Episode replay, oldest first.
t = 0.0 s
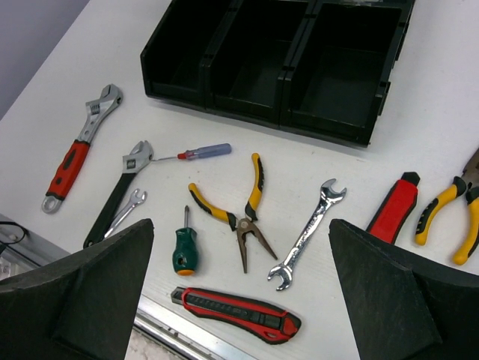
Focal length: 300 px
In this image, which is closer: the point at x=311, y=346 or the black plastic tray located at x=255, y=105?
point at x=311, y=346

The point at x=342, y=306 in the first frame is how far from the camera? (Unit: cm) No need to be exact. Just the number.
33

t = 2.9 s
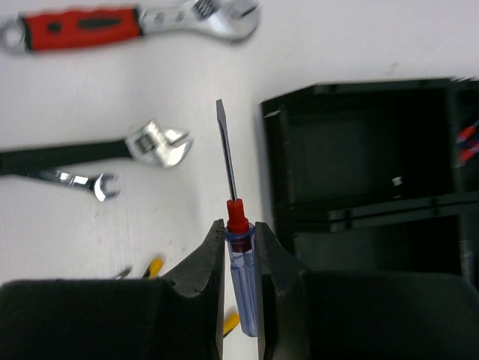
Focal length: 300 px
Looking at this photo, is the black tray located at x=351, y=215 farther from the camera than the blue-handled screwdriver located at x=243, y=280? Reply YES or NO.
YES.

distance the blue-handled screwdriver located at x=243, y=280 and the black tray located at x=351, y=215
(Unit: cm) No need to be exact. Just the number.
14

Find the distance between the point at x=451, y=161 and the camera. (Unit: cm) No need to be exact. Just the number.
28

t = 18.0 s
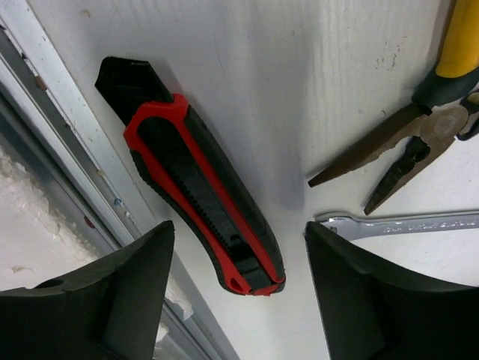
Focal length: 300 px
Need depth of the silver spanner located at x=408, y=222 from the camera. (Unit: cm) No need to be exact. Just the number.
17

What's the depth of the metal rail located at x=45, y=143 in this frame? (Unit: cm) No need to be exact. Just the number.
12

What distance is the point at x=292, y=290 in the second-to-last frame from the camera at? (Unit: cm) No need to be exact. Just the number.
4

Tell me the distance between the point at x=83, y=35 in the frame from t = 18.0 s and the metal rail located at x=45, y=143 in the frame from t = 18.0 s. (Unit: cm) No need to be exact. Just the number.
5

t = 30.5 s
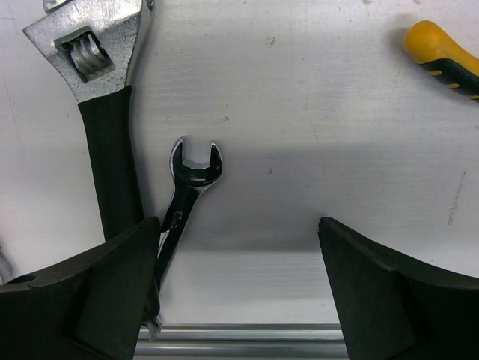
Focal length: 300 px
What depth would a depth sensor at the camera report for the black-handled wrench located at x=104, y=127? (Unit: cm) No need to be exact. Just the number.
12

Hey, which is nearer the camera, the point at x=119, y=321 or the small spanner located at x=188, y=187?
point at x=119, y=321

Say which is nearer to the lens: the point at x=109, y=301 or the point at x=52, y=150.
point at x=109, y=301

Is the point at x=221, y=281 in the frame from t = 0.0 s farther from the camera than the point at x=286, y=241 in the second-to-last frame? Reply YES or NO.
YES.

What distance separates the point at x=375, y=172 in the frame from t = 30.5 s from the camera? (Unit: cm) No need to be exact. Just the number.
13

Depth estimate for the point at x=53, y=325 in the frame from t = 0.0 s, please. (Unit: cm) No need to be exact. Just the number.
7

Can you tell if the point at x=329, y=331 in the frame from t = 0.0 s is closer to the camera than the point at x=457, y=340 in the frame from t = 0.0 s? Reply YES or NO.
NO.

